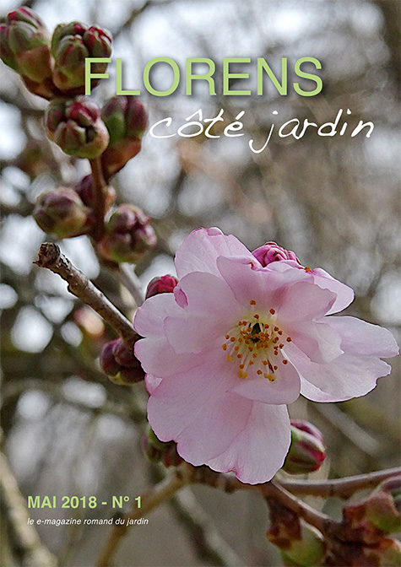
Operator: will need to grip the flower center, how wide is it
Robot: 0.4 inches.
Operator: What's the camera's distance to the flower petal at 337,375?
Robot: 4.6 inches.
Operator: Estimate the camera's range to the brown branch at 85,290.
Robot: 4.3 inches.
